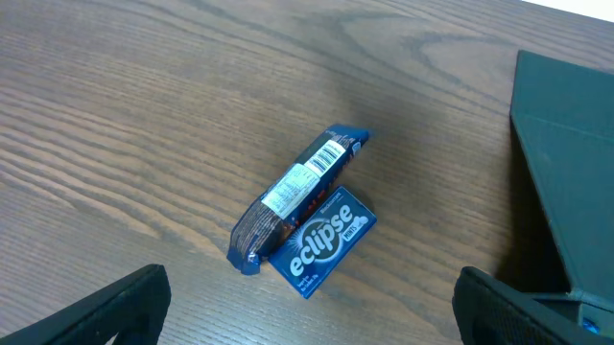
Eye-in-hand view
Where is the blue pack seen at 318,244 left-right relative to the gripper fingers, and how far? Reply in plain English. It's 0.7 cm to the right.
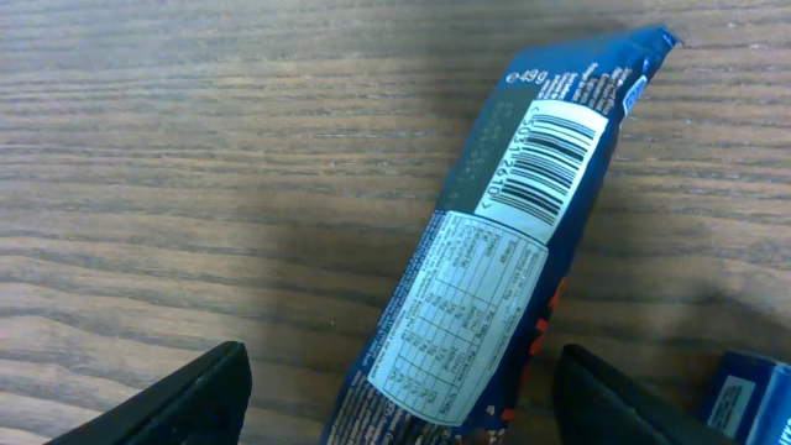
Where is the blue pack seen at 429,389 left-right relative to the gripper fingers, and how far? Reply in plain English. It's 0.7 cm to the right.
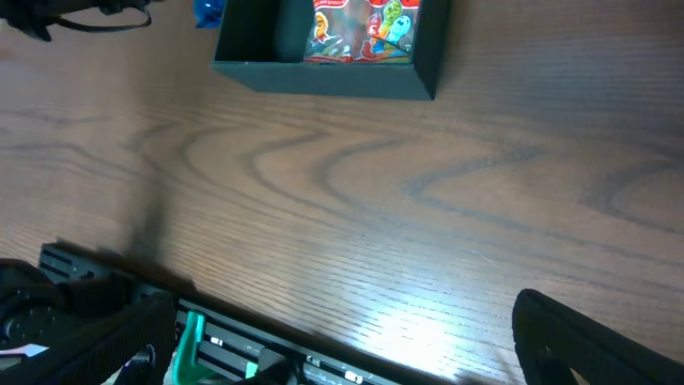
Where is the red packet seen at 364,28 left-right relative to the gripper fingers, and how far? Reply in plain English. It's 2.3 cm to the right.
